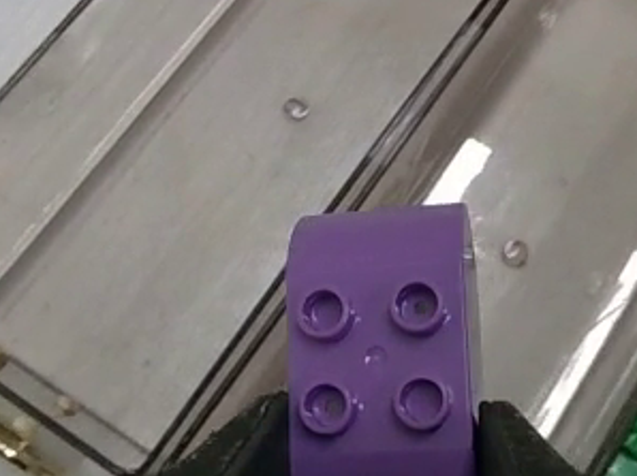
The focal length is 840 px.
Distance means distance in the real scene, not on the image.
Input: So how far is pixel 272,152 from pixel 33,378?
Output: 94 millimetres or so.
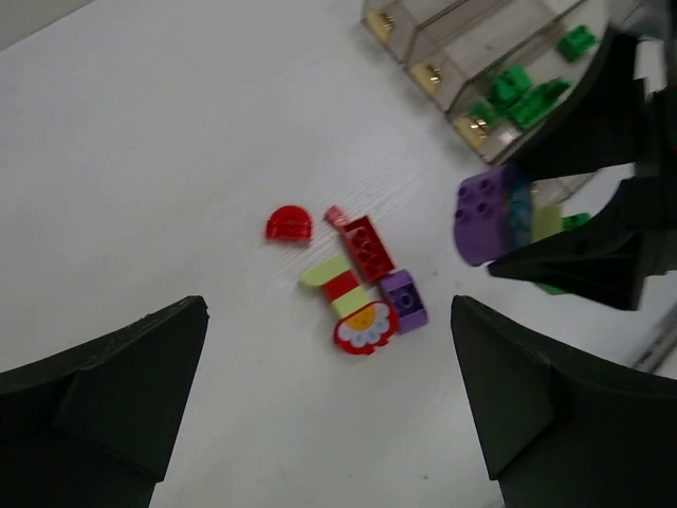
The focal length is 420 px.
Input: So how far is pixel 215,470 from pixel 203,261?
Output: 199 millimetres or so.
